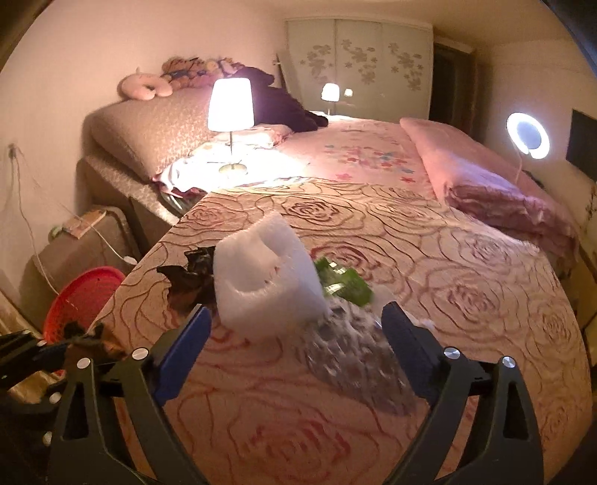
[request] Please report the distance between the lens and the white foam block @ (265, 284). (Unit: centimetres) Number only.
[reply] 13.6
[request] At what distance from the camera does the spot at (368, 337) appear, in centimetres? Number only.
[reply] 13.6
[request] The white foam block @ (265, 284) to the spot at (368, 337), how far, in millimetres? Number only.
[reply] 75
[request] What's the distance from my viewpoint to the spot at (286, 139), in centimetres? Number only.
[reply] 117.7
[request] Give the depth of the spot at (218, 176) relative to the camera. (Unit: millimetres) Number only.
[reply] 801
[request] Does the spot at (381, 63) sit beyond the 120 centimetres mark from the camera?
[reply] yes
